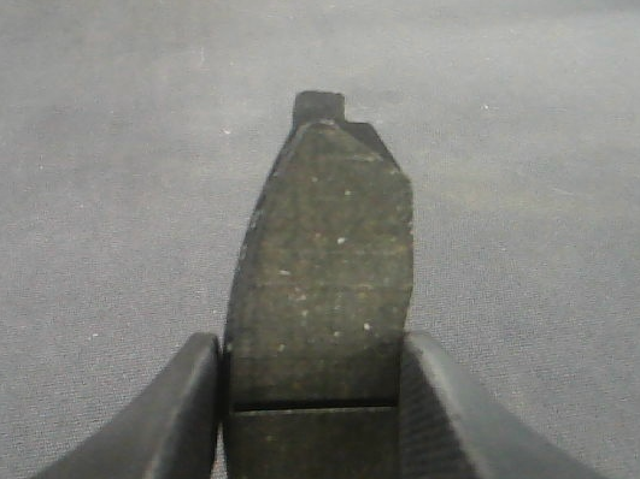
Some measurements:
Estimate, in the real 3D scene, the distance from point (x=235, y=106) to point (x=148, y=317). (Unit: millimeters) A string stretched from point (x=235, y=106) to point (x=148, y=317) would measure 291 mm.
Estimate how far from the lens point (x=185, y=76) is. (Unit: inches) The camera is separated from point (x=185, y=76) by 26.5 in.
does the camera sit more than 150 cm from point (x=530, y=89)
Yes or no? No
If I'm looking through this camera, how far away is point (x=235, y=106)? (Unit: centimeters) Along the camera's viewing axis, point (x=235, y=106) is 62.5 cm out.
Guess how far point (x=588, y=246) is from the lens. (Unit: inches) Point (x=588, y=246) lies at roughly 18.5 in from the camera.
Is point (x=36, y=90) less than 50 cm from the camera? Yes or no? No
